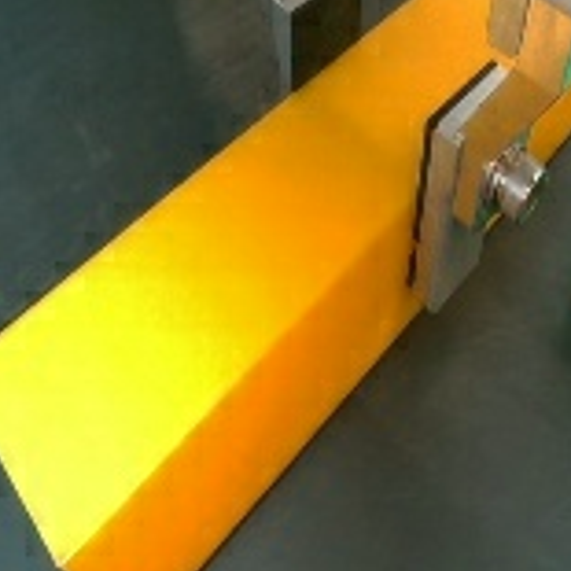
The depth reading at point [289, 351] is 10.8 cm.
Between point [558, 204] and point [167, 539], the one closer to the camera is point [167, 539].
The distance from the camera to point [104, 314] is 10.8 cm.
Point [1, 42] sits 15.5 cm from the camera.
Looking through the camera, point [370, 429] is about 13.7 cm away.
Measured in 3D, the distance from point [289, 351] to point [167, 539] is 3.4 cm.
